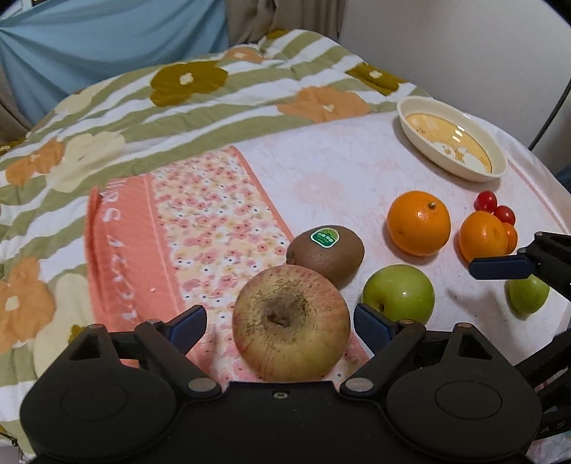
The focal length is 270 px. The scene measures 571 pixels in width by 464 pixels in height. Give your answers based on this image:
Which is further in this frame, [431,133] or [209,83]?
[209,83]

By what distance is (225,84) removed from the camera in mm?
686

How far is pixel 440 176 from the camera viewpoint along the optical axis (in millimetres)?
294

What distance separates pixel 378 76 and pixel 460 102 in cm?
38.7

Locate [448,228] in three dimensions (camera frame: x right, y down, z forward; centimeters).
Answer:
(14.9, -1.7, 20.4)

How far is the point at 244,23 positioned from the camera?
90.7 centimetres

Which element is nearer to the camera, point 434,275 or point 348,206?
point 434,275

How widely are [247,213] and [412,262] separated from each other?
162mm

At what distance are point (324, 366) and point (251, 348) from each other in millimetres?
42

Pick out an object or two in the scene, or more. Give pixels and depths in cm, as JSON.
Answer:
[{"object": "big yellow-red apple", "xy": [291, 323], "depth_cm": 13.8}, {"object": "cream oval dish", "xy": [428, 104], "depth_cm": 35.9}, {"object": "kiwi", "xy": [327, 255], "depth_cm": 18.4}, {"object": "flowered quilt", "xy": [178, 107], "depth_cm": 65.5}, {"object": "green apple", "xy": [398, 294], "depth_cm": 16.0}, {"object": "pink cloth", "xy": [214, 238], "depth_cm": 23.3}]

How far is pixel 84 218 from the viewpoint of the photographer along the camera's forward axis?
0.482 metres

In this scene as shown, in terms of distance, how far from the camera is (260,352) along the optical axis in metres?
0.135

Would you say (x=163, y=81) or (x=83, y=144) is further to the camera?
(x=163, y=81)

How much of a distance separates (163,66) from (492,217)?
3.405ft

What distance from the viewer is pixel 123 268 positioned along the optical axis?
20.1cm

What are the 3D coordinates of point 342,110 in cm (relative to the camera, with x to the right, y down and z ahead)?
(17.5, -39.3, 67.5)

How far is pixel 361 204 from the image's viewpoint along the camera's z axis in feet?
0.854

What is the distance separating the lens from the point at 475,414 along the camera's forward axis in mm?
39
